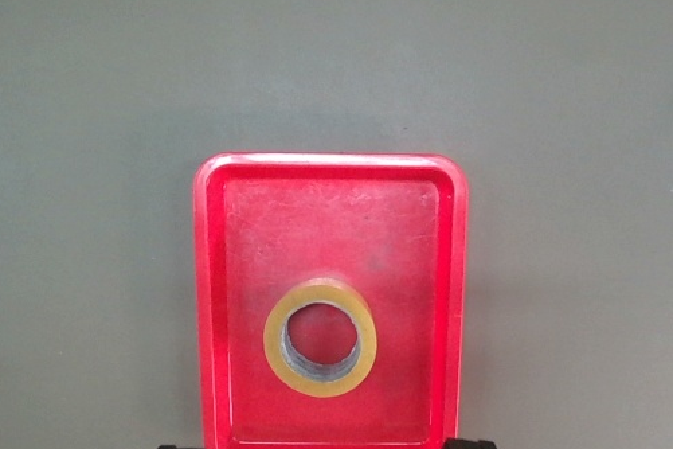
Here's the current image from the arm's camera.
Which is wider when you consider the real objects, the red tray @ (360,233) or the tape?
red tray
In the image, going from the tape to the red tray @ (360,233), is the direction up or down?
up
